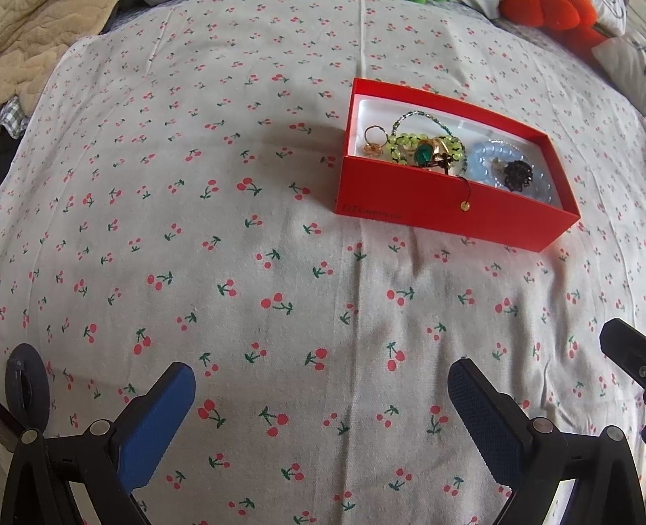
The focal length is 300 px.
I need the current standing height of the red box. Roughly 48 mm
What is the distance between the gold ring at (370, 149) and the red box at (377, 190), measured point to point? Roughly 31 mm
